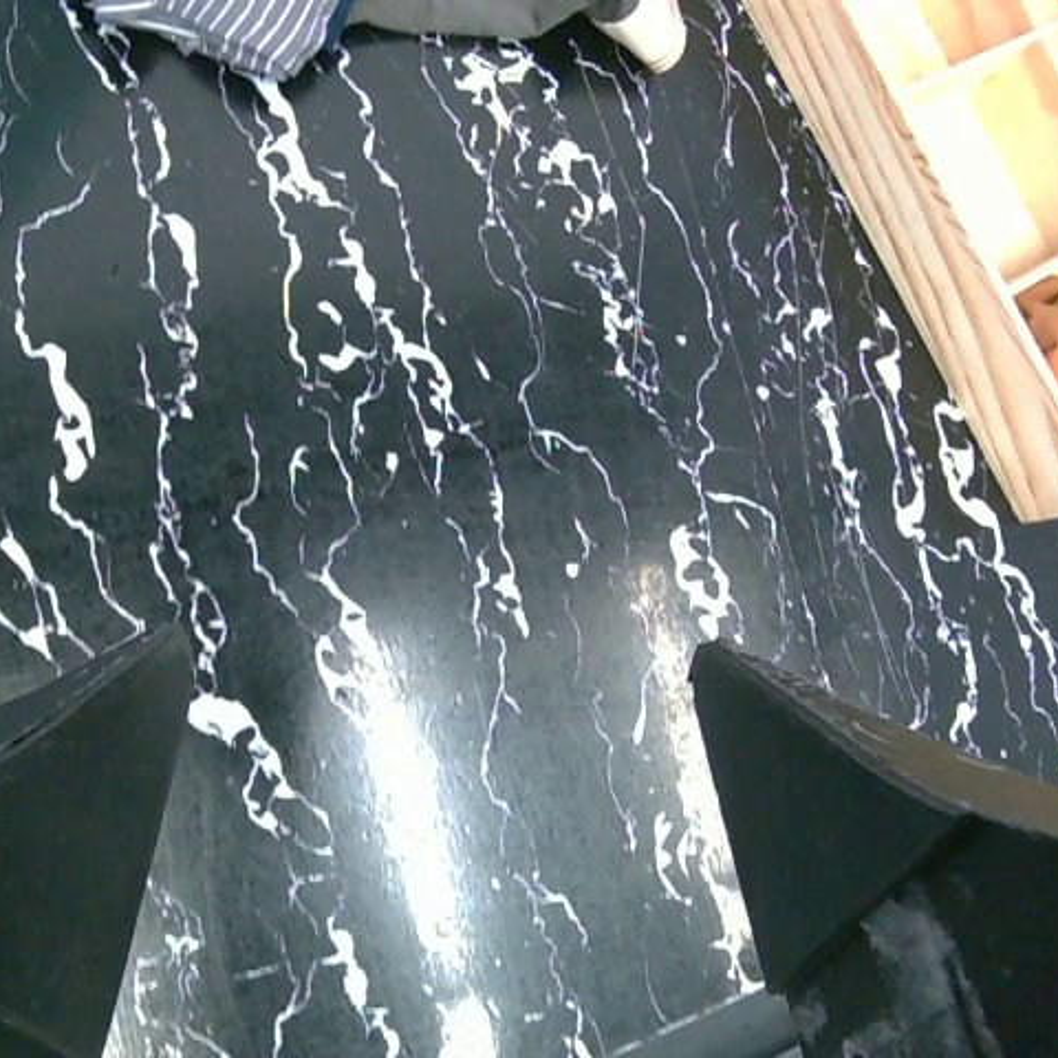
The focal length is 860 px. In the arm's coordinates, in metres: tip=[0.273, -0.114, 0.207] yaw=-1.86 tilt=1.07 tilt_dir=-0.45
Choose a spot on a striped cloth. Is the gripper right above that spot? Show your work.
Striped cloth: pixel (265, 38)
Going straight down, the gripper lands at: (305, 673)
Gap right in the picture ≈ -0.031 m
Gap up in the picture ≈ 0.255 m
Picture right, in the arm's axes = (cos(yaw), sin(yaw)) = (cos(-1.86), sin(-1.86)) = (-0.285, -0.958)
Picture up, in the arm's axes = (-sin(yaw), cos(yaw)) = (0.958, -0.285)
Move = gap right × picture right + gap up × picture up = -0.031 × (-0.285, -0.958) + 0.255 × (0.958, -0.285) = (0.253, -0.043) m
Target = tip + move = (0.273, -0.114) + (0.253, -0.043) = (0.526, -0.157) m
Length of the move = √(0.253² + (-0.043)²) = 0.257 m
Lined up (within 0.02 m)? 0.257 ≥ 0.02, so no
